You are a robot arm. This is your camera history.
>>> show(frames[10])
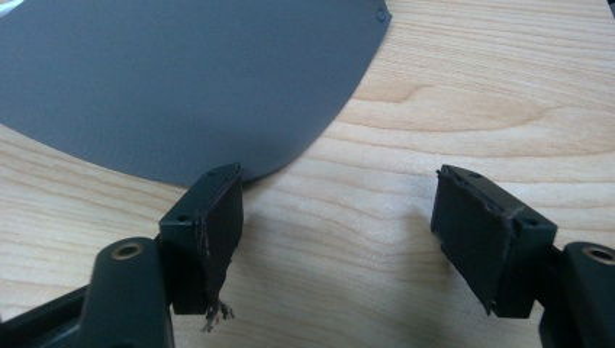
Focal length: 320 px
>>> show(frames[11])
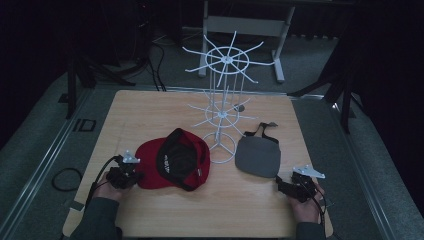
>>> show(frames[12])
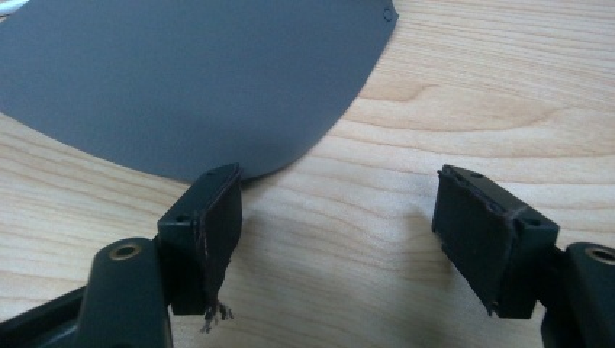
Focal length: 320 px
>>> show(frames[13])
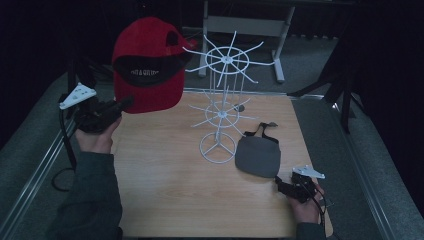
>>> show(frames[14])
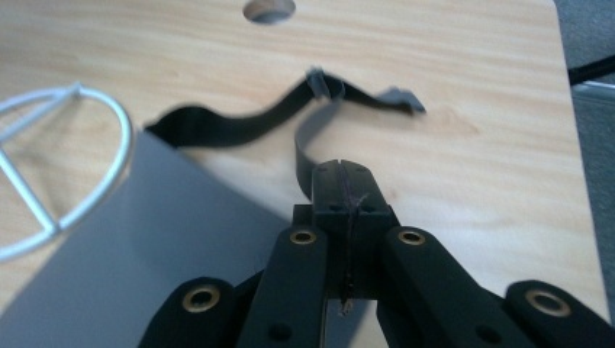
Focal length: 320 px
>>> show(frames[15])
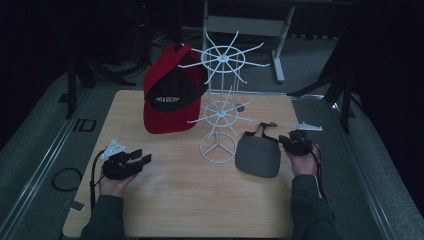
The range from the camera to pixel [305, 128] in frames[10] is 0.131 metres.
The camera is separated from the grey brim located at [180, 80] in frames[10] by 0.130 metres.
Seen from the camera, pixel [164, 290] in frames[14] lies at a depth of 0.169 metres.
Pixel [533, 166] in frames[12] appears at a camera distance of 0.123 metres.
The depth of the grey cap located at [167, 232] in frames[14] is 0.183 metres.
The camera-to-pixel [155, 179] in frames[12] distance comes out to 0.121 metres.
